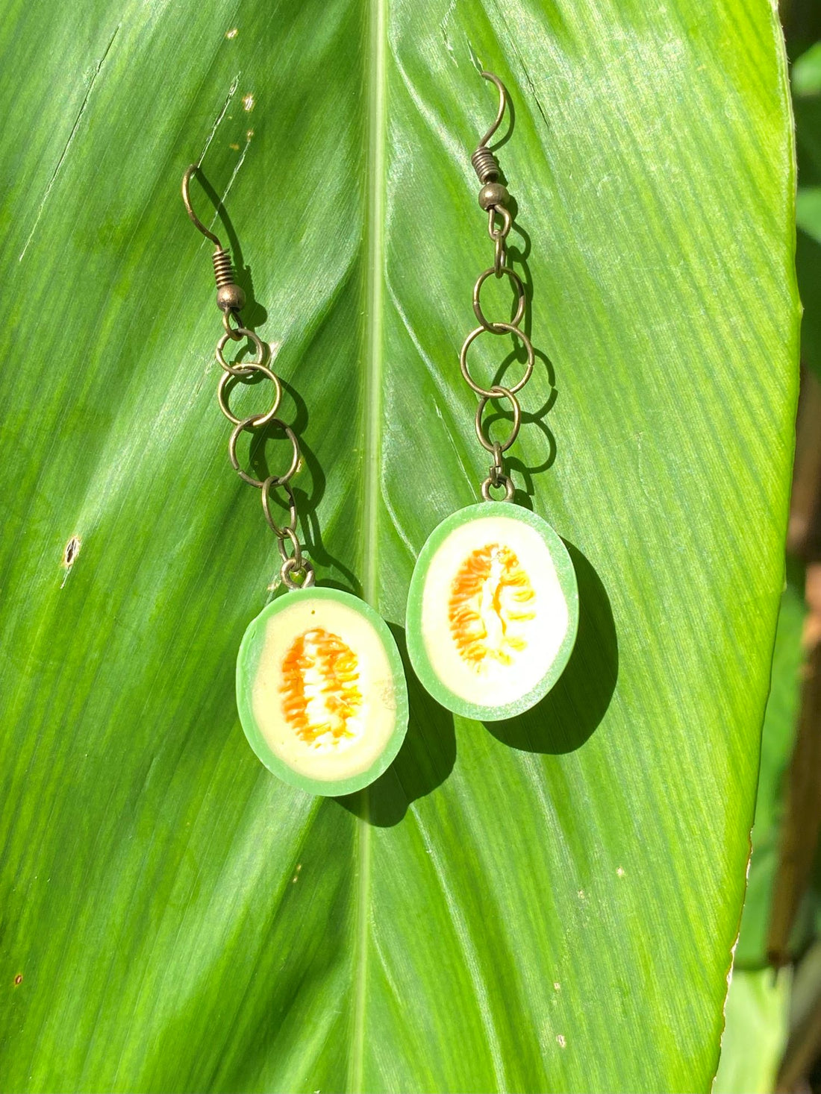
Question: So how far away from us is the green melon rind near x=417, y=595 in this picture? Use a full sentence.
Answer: In camera coordinates, the green melon rind near x=417, y=595 has a depth of 13.2 cm.

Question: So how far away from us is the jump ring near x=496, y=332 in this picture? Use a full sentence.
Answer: In camera coordinates, the jump ring near x=496, y=332 has a depth of 13.4 cm.

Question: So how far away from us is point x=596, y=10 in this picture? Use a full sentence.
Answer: In camera coordinates, point x=596, y=10 has a depth of 12.6 cm.

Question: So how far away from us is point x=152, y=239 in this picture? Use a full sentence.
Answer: In camera coordinates, point x=152, y=239 has a depth of 13.2 cm.

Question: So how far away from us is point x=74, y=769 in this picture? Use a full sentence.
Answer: In camera coordinates, point x=74, y=769 has a depth of 13.3 cm.

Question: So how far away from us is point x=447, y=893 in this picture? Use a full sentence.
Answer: In camera coordinates, point x=447, y=893 has a depth of 13.2 cm.

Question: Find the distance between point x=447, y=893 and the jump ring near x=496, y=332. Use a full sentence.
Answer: distance from point x=447, y=893 to the jump ring near x=496, y=332 is roughly 7.2 cm

